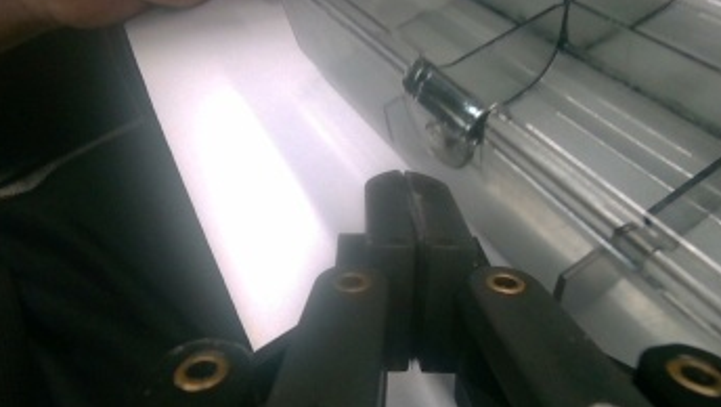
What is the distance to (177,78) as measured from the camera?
7.53 inches

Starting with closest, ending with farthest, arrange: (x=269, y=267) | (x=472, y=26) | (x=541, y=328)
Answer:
1. (x=541, y=328)
2. (x=269, y=267)
3. (x=472, y=26)

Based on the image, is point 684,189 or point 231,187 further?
point 231,187

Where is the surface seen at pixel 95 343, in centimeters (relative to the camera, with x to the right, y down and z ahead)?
(-12.5, 6.6, 21.7)

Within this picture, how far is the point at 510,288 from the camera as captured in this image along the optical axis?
70 mm

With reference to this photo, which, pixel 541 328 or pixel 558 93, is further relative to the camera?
pixel 558 93

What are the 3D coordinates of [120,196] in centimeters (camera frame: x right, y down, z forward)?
(-14.3, -0.4, 27.2)

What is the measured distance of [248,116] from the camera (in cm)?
16.5

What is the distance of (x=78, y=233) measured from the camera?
25.6 centimetres

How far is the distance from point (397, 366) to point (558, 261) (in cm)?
4.8

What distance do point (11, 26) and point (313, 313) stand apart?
0.794 feet

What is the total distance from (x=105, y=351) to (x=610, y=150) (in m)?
0.22

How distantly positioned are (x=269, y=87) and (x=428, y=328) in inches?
4.88

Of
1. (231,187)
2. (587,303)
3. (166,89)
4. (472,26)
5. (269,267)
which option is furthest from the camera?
(166,89)

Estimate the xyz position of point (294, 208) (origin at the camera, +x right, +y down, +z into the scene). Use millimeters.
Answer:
(-19, 1, 134)

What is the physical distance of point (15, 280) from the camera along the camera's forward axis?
240 mm

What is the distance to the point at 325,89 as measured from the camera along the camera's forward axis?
0.17 metres

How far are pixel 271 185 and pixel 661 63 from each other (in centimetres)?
12.4

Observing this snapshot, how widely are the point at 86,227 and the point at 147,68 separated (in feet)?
0.36

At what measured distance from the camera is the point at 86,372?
0.686ft

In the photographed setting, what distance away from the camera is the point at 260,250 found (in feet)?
0.42

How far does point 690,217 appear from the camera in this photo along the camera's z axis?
10.4 cm

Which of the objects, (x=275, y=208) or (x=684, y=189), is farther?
(x=275, y=208)
